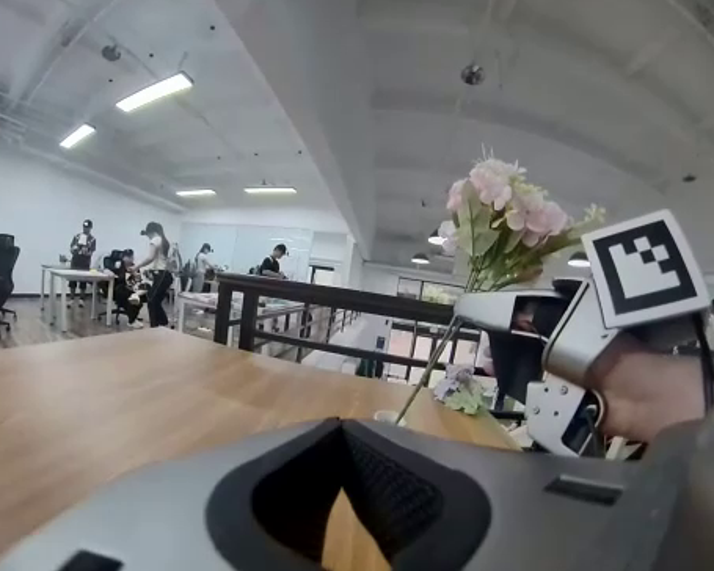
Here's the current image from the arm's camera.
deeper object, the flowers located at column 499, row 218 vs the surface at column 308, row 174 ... the surface at column 308, row 174
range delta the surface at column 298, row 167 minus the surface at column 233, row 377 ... 4.2 m
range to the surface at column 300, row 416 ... 0.4 m
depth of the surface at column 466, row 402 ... 0.5 m
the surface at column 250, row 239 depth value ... 4.5 m
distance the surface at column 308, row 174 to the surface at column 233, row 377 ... 5.2 m
